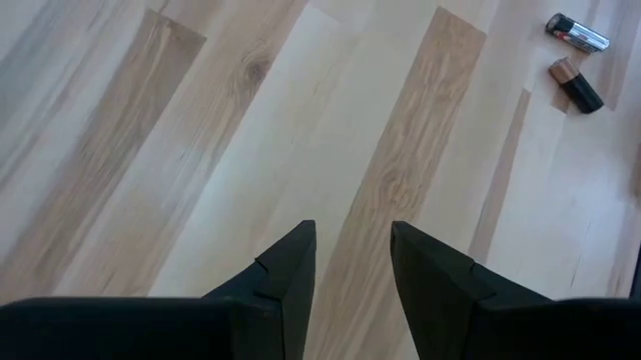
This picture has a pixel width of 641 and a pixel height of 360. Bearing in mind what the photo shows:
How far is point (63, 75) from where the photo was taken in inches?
7.41

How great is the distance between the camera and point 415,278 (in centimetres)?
8.4

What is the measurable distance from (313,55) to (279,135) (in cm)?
6.2

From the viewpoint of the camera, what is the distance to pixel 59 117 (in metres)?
0.185

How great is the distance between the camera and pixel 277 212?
20.5 centimetres

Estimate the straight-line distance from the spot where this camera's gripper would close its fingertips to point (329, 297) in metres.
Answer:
0.109

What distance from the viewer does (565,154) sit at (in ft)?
0.840

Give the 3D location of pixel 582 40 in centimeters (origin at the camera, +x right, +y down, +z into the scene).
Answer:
(21.2, -11.8, 26.3)

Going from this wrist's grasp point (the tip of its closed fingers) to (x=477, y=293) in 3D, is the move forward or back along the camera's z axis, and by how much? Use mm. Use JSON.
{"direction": "back", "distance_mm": 49}

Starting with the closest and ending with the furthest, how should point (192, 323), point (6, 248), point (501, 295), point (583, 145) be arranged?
point (192, 323), point (501, 295), point (6, 248), point (583, 145)

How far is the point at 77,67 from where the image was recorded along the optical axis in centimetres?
19.0

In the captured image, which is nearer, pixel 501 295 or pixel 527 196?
pixel 501 295

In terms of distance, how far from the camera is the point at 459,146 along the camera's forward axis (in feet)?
0.778

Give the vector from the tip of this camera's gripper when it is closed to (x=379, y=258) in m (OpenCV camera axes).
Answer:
(0.027, 0.030, 0.105)

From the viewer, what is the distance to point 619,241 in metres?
0.256

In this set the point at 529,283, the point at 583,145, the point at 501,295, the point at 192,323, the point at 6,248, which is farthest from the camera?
the point at 583,145

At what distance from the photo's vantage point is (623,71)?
28.0 centimetres

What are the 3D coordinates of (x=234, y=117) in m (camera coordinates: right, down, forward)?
(-0.056, -0.042, 0.206)

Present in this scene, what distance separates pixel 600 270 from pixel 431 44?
0.717ft

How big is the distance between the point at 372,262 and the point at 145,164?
15.3cm

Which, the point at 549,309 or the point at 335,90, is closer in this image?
the point at 549,309

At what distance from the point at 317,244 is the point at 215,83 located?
122mm

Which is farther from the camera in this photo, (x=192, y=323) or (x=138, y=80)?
(x=138, y=80)

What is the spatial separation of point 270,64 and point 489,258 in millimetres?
204

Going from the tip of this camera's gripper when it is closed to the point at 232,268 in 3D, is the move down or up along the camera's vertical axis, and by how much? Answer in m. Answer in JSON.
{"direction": "down", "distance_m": 0.032}

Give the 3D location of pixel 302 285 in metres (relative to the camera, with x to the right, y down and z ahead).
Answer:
(-0.005, 0.026, 0.082)

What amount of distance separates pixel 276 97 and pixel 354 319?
0.152 m
